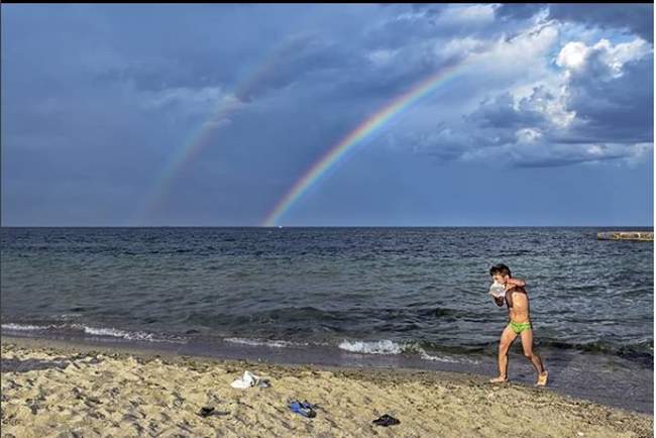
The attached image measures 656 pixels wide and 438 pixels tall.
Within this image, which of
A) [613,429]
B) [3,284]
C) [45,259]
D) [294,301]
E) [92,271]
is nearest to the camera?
[613,429]

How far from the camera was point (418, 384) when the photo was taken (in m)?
9.52

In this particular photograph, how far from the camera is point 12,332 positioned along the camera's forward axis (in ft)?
50.1

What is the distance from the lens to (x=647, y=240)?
74.4 meters

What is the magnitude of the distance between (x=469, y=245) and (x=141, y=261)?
134ft

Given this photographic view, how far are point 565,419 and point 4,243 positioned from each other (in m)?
76.7

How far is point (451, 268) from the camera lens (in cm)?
3341

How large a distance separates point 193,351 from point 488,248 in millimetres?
51660

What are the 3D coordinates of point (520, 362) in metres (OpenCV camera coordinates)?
(3.97, 2.97, 11.58)

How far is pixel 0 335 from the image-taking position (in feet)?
48.4

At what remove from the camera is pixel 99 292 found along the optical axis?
23.5m

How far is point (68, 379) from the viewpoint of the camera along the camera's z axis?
8.36 meters

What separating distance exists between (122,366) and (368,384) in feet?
13.8

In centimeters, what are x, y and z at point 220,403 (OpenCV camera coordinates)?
(-144, 247, 752)

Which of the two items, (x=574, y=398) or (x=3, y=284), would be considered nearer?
(x=574, y=398)

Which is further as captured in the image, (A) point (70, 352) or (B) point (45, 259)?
(B) point (45, 259)

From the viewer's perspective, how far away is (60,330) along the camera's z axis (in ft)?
51.1

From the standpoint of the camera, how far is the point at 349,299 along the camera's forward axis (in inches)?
821

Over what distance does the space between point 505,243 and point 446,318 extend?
2433 inches

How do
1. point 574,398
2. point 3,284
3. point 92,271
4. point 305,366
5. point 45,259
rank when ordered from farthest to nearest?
point 45,259 → point 92,271 → point 3,284 → point 305,366 → point 574,398

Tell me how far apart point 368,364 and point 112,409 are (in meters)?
5.86

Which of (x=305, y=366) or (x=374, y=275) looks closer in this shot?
(x=305, y=366)

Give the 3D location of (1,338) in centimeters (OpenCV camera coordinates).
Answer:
(-816, 299, 1400)
